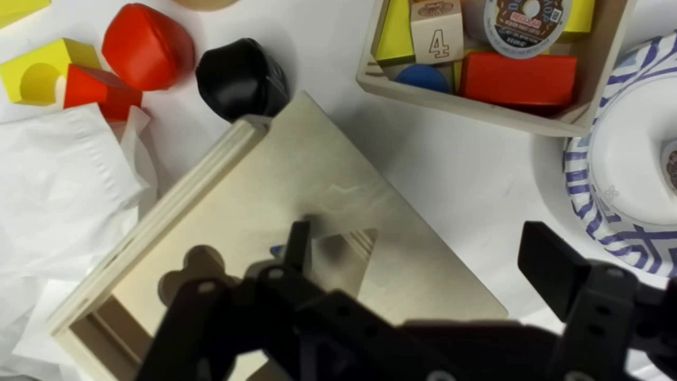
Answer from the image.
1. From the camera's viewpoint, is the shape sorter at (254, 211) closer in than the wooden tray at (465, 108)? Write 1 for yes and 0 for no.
1
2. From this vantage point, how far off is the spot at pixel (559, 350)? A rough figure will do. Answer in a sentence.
That's 3 inches.
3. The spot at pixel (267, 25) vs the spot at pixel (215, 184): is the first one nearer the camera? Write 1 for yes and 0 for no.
0
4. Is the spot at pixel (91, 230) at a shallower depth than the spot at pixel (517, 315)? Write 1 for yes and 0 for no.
1
